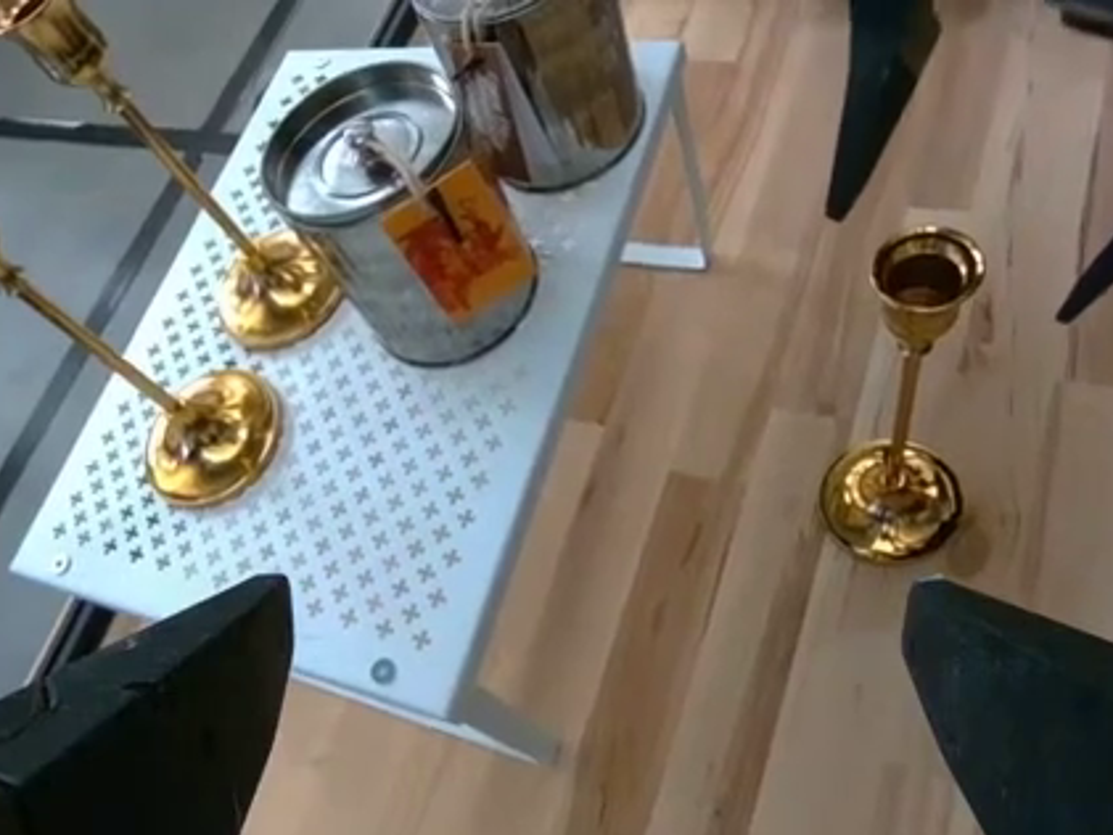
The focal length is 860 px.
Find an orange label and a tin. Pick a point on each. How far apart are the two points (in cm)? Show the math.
Orange label: pixel (453, 233), depth ≈ 28.3 cm
Tin: pixel (331, 186), depth ≈ 29.5 cm
Offset in the image plane ≈ 4.7 cm
Depth offset = 29.5 - 28.3 = 1.2 cm
Total distance = sqrt(offset in the image plane^2 + depth offset^2) = sqrt(4.7^2 + 1.2^2) = 4.9 cm
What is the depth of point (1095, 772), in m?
0.076
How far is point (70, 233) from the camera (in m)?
2.231
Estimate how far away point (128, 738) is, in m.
0.071
